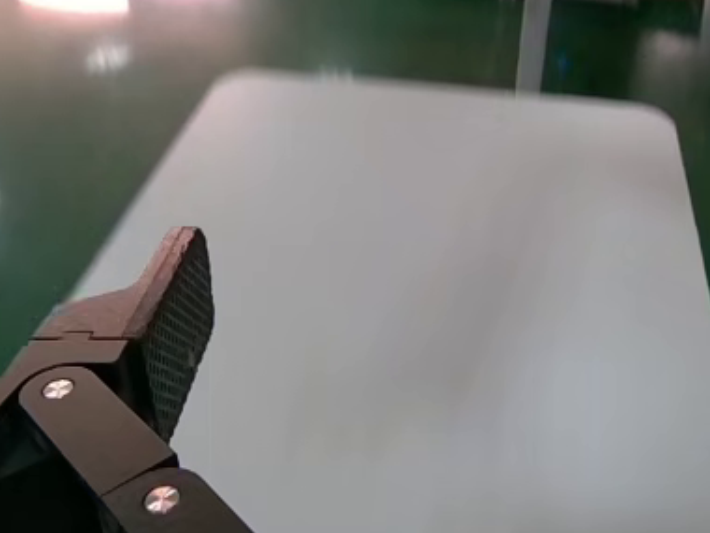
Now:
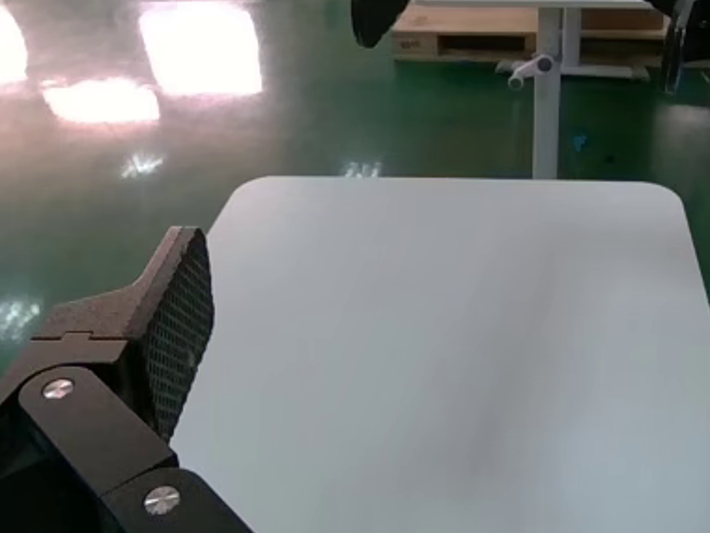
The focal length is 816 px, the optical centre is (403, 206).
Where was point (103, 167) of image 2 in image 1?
[70, 56]
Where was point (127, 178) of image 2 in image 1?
[96, 69]
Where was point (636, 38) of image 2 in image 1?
out of view
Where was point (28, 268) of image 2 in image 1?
out of view
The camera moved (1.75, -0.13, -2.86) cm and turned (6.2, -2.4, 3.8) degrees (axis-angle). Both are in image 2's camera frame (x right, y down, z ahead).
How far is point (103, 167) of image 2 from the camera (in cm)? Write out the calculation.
Match in image 1: (70, 56)
Lens distortion: small
Without the rotation = (70, 56) rotated by (-6.2, 2.4, -3.8) degrees = (107, 168)
Parallax in x = 107 - 103 = 4 px, too small to triangulate
Estimated depth ≈ 228.0 cm
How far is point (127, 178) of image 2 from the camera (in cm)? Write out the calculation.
Match in image 1: (96, 69)
Lens distortion: small
Without the rotation = (96, 69) rotated by (-6.2, 2.4, -3.8) degrees = (132, 179)
Parallax in x = 132 - 127 = 5 px, too small to triangulate
Estimated depth ≈ 223.2 cm
